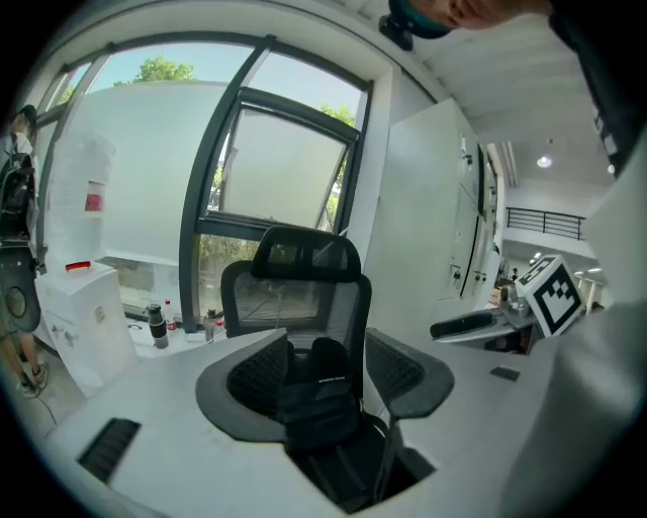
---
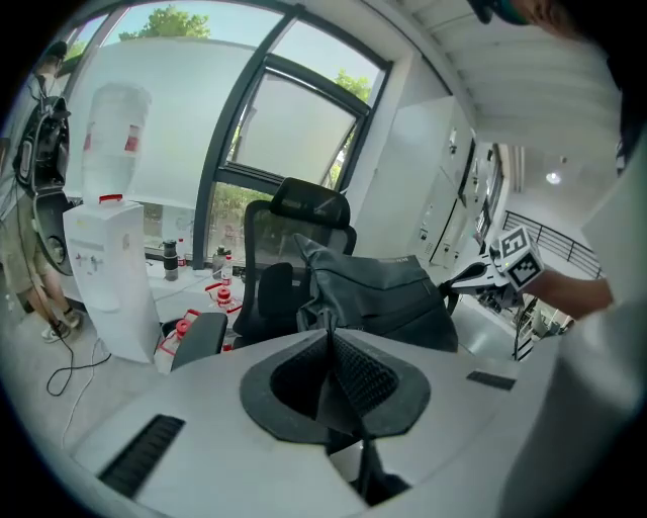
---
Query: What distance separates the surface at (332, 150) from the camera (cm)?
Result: around 110.4cm
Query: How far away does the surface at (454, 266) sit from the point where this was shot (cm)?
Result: around 105.9cm
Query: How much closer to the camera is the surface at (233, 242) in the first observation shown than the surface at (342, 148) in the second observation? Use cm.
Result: 29.1cm
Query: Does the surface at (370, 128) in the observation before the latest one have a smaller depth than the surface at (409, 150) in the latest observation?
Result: no
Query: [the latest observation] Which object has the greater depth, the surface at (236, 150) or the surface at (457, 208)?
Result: the surface at (236, 150)
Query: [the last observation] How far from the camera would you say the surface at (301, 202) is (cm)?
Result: around 61.1cm
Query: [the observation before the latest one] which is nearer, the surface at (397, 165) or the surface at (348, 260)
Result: the surface at (348, 260)
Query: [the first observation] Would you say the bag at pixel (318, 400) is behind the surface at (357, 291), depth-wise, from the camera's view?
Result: no
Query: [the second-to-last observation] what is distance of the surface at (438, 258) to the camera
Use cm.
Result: around 46.4cm
